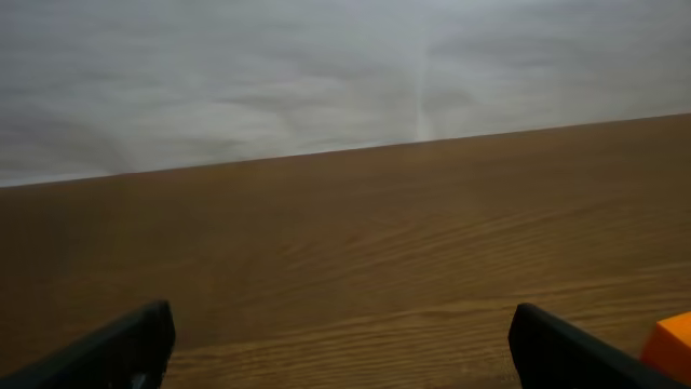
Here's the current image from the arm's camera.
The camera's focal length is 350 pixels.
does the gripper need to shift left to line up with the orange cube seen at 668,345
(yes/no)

No.

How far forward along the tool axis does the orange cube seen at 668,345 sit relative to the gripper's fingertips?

Approximately 0.089 m.

